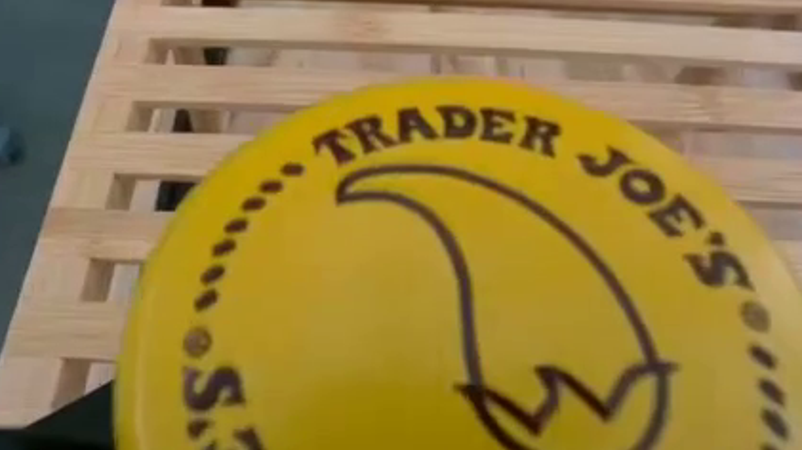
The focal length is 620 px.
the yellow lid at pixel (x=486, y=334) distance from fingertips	5.2 cm
